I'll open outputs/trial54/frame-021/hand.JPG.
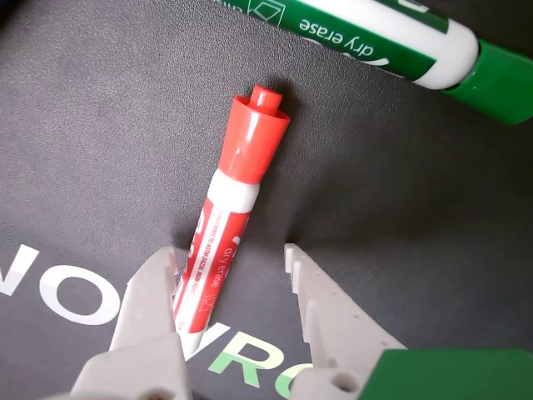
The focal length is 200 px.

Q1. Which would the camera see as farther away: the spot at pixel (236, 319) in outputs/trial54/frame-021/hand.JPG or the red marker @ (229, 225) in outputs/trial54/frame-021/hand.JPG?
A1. The spot at pixel (236, 319) in outputs/trial54/frame-021/hand.JPG is further.

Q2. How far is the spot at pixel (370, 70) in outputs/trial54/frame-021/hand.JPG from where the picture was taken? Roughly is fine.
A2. Around 7 cm.

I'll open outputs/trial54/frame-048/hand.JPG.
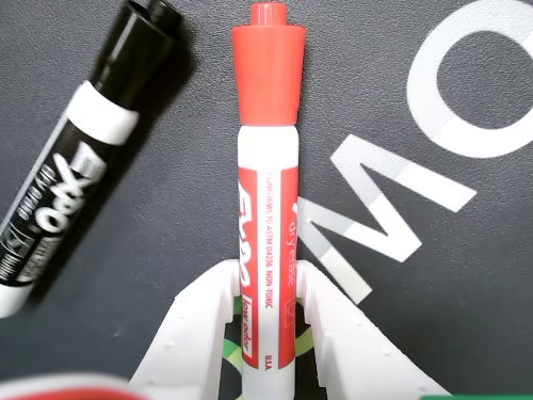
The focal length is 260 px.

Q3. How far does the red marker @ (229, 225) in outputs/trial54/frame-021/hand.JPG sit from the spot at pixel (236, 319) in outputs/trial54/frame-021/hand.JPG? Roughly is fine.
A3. About 7 cm, straight-line.

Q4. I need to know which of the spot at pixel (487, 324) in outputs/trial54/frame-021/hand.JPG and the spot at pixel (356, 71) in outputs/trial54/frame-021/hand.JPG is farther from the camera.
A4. The spot at pixel (487, 324) in outputs/trial54/frame-021/hand.JPG is further away.

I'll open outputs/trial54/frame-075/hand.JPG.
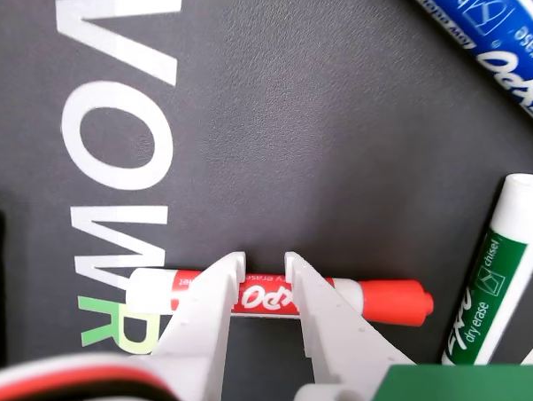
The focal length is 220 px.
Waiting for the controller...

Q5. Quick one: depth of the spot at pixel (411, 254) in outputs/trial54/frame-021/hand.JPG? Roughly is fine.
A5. The camera is 10 cm from the spot at pixel (411, 254) in outputs/trial54/frame-021/hand.JPG.

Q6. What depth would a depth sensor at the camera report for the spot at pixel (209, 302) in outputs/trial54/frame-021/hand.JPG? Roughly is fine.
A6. About 10 cm from the camera.

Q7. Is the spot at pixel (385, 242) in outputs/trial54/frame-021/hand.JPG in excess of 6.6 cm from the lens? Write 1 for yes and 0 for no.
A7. 1

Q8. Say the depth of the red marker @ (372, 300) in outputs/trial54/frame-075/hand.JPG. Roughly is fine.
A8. 10 cm.

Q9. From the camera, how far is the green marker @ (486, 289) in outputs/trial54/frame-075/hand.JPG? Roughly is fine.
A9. About 10 cm from the camera.

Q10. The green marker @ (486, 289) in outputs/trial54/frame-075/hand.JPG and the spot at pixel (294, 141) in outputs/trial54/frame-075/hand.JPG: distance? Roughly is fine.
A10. The distance is about 11 cm.

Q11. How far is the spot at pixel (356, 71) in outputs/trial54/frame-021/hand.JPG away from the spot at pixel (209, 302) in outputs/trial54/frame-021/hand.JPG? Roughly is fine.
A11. Best guess: 11 cm.

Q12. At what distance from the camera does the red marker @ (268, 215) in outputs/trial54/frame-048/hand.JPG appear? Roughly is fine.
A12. 9 cm.

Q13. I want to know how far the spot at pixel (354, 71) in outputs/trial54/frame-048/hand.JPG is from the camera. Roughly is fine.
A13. It's roughly 8 cm from the lens.

